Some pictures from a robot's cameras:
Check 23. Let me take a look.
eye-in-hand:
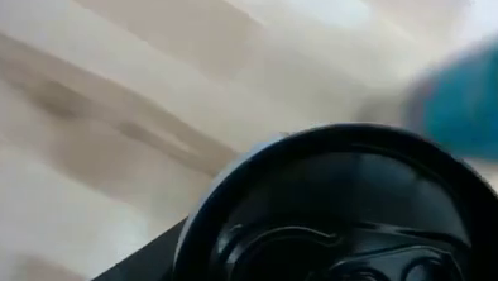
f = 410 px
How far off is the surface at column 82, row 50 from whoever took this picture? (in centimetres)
24.4 centimeters

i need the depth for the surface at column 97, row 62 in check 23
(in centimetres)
24.4 centimeters

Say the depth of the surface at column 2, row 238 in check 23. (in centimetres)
23.3 centimeters

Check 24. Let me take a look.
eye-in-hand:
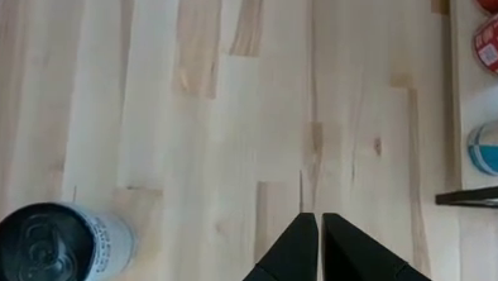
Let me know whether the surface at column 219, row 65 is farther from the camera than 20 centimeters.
Yep

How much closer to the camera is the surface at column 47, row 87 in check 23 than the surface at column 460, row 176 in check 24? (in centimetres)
14.4 centimeters

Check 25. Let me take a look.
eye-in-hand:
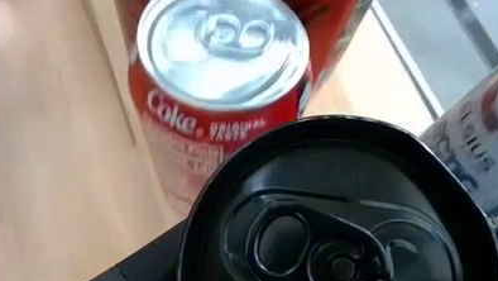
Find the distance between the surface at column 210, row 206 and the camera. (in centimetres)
8.2 centimeters

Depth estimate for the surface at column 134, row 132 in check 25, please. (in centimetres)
30.3 centimeters

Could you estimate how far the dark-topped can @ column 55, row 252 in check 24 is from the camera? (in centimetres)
23.0 centimeters

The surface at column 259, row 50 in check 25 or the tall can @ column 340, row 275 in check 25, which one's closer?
The tall can @ column 340, row 275 in check 25

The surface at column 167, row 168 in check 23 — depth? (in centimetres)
24.1 centimeters

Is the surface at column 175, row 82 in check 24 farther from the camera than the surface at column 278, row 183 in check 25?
Yep

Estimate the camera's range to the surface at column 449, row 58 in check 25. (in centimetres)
147.4 centimeters

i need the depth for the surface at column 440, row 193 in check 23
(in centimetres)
7.7 centimeters

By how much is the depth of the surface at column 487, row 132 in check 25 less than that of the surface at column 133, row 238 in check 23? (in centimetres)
8.4 centimeters

